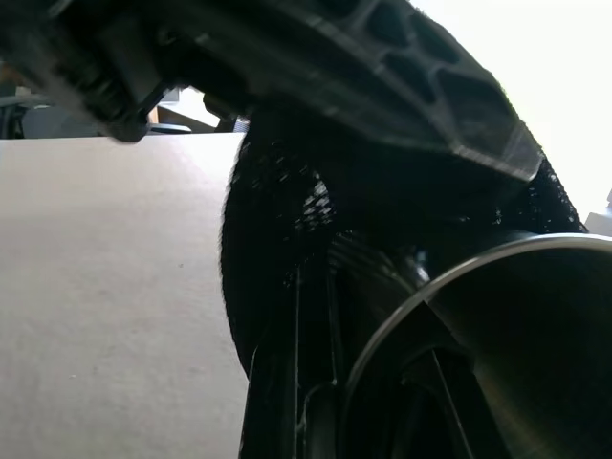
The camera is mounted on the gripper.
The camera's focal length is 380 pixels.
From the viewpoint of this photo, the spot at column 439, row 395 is 5.5 centimetres away.
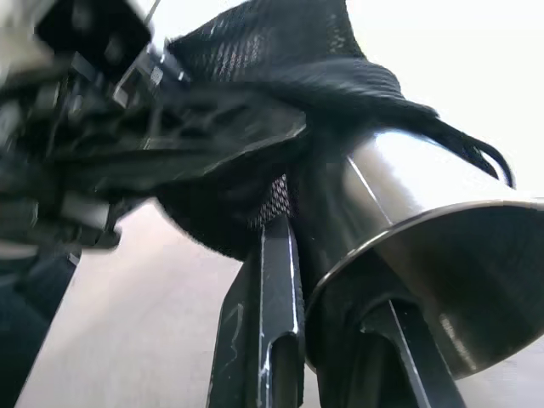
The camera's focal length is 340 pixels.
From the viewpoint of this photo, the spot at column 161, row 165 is 8.9 centimetres away.
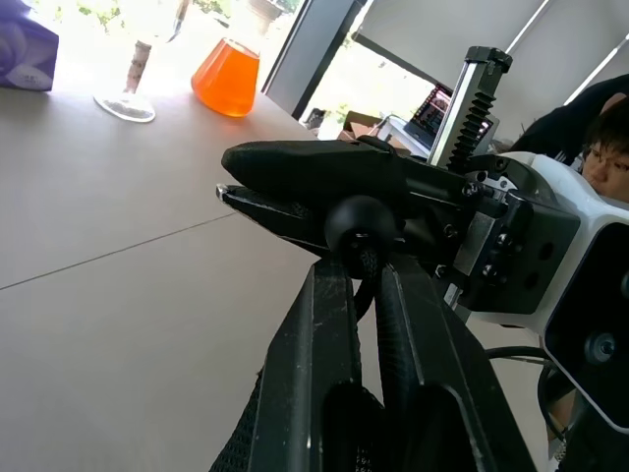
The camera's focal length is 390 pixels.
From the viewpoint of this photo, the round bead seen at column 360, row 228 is 9.4 centimetres away.
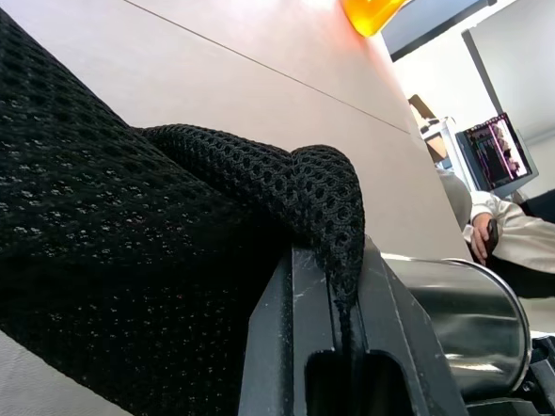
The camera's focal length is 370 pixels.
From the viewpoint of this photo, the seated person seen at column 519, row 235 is 101.6 centimetres away.
